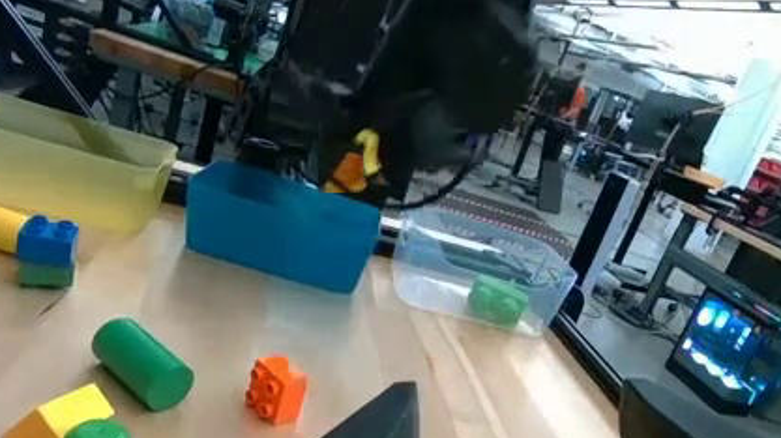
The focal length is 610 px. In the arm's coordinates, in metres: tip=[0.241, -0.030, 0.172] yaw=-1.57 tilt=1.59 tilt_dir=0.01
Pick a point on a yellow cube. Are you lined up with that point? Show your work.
Yellow cube: pixel (38, 435)
Spot straight below the gripper: below the picture
Gap right in the picture ≈ -0.158 m
Gap up in the picture ≈ 0.142 m
Picture right, in the arm's axes = (cos(yaw), sin(yaw)) = (cos(-1.57), sin(-1.57)) = (0.001, -1.000)
Picture up, in the arm's axes = (-sin(yaw), cos(yaw)) = (1.000, 0.001)
Move = gap right * picture right + gap up * picture up = -0.158 * (0.001, -1.000) + 0.142 * (1.000, 0.001) = (0.142, 0.158) m
Goal = tip + move = (0.241, -0.030) + (0.142, 0.158) = (0.383, 0.128) m
Length of the move = sqrt(0.142^2 + 0.158^2) = 0.212 m
Lined up (within 0.02 m)? 0.212 >= 0.02, so no
